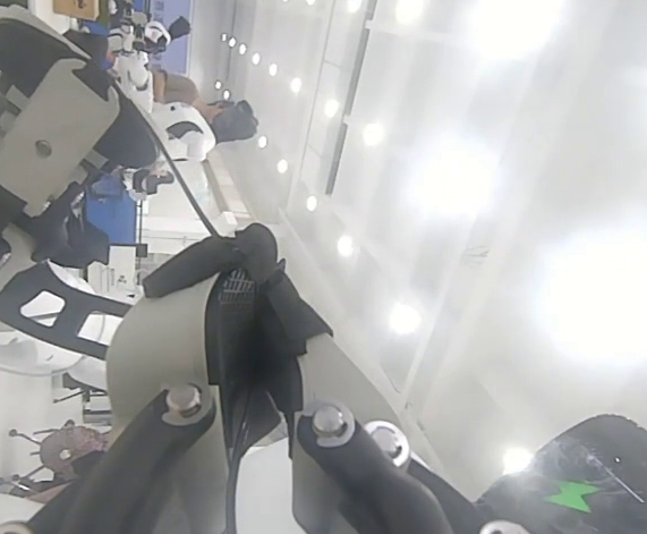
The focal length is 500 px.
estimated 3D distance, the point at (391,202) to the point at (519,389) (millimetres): 2375
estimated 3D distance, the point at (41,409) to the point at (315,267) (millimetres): 3826
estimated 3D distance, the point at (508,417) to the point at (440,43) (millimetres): 3688
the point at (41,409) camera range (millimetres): 4035
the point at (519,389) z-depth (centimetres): 465.1
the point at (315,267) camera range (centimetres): 685.4
